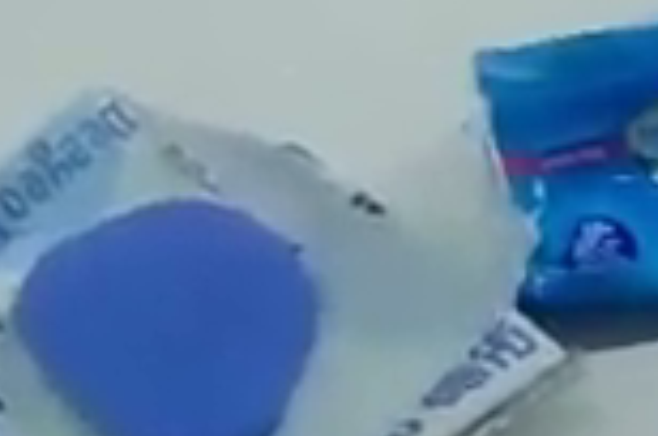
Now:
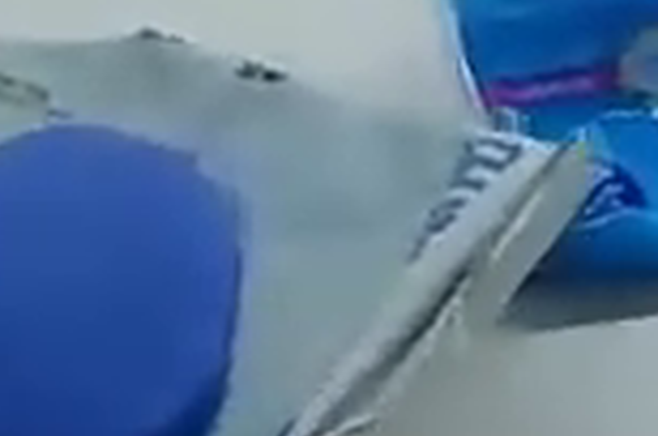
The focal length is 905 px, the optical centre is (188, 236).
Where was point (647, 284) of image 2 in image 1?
[638, 316]
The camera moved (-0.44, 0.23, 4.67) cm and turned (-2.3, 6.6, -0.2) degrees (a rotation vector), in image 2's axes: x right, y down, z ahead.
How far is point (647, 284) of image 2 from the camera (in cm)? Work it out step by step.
Match in image 1: (638, 316)
Lens distortion: too large to triangulate
Depth ≈ 15.9 cm
